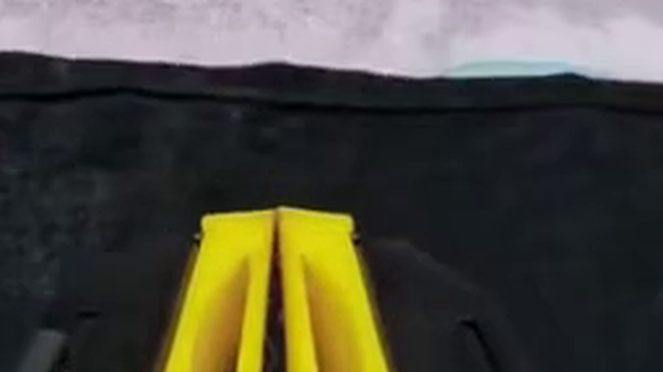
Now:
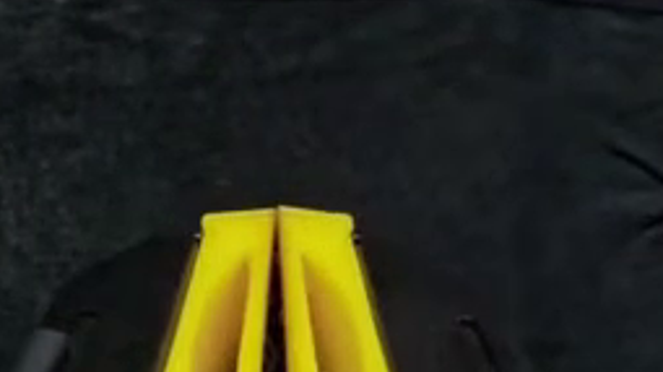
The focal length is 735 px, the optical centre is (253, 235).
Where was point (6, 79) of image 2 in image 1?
[189, 172]
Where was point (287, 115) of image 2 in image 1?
[413, 203]
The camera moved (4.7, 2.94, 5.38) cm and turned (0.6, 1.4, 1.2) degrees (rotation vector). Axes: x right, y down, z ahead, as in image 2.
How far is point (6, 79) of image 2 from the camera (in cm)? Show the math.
Match in image 1: (189, 172)
Lens distortion: too large to triangulate
Depth ~ 22.4 cm
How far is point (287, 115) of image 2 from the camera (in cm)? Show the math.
Match in image 1: (413, 203)
Lens distortion: small
With the camera's turn undone = (413, 203) rotated by (-0.6, -1.4, -1.2) degrees = (394, 208)
Disparity in x = 394 - 287 = 107 px
Pixels from centre = 394 - 253 = 141 px
Depth = (focal length * move right - pixels from centre * move ahead) / disparity = (735 * 4.7 - 141 * 5.38) / 107 = (3454.5 - 758.58) / 107 = 2695.92 / 107 = 25.2 cm
